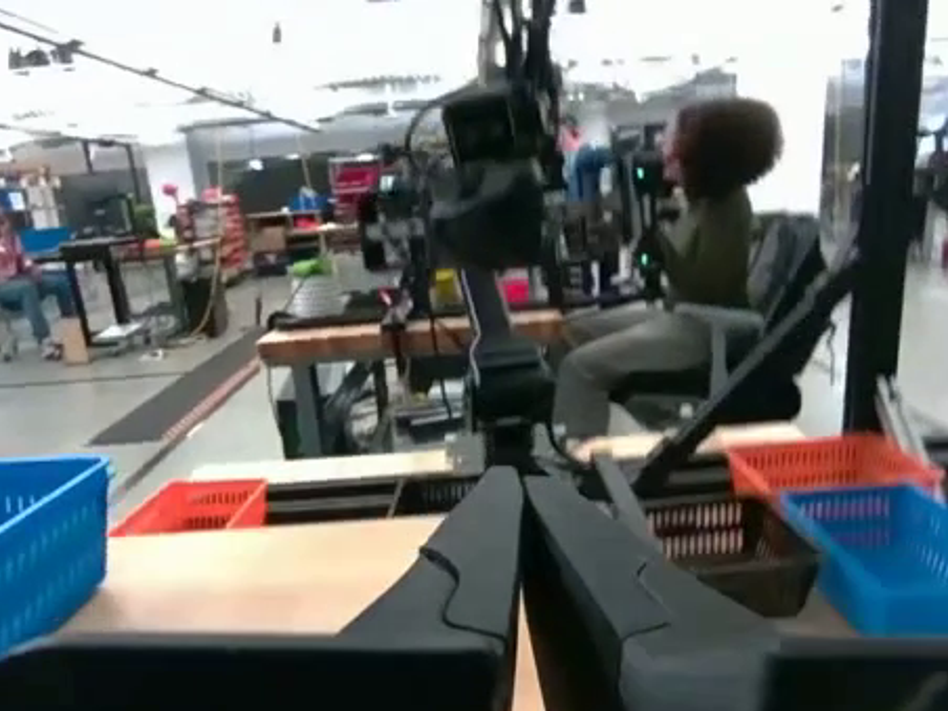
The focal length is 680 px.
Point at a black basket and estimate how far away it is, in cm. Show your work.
Position in the image: (724, 535)
Opposite edges: (663, 502), (810, 586)
Size in pixels = √((810 - 663)² + (586 - 502)²) = 169 px
True size ≈ 13.9 cm
Depth = focal length × true size / size in pixels = 680 × 13.9 / 169 = 55.9 cm
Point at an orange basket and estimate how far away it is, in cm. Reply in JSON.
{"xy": [860, 460], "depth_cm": 65.0}
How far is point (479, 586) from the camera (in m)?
0.066
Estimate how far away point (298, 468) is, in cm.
84.5
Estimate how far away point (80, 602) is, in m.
0.320
